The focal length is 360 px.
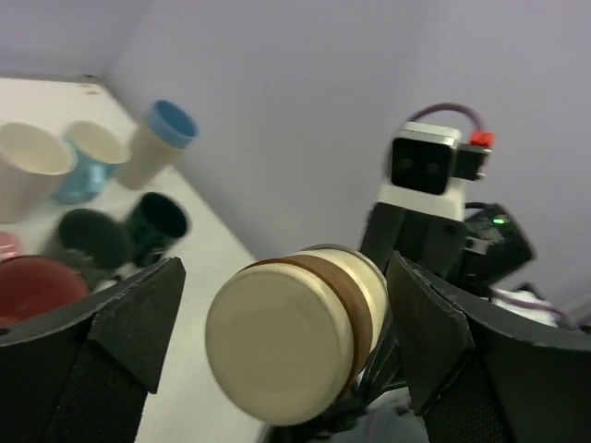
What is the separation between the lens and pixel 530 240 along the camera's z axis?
672 millimetres

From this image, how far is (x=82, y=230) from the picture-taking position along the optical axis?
1.485ft

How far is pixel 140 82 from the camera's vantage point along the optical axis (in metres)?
0.814

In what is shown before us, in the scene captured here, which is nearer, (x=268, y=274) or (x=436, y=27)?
(x=268, y=274)

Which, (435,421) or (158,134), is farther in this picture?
(158,134)

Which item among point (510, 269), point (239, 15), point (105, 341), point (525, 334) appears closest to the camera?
point (525, 334)

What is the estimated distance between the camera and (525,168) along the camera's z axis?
0.635 m

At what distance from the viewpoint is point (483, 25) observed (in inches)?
23.37

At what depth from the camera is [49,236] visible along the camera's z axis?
40.4 cm

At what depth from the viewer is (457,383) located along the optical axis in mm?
83

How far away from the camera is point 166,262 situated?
136mm

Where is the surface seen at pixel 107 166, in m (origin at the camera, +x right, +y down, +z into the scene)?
(-0.265, -0.079, 0.488)

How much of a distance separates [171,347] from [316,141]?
1.542 feet

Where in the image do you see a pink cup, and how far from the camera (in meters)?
[5, 244], 0.325 meters

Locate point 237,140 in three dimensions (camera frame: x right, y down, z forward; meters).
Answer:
(-0.139, -0.184, 0.790)

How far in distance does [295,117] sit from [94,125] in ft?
1.224

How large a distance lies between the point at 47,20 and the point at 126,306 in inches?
28.93

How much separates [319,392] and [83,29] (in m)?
0.814
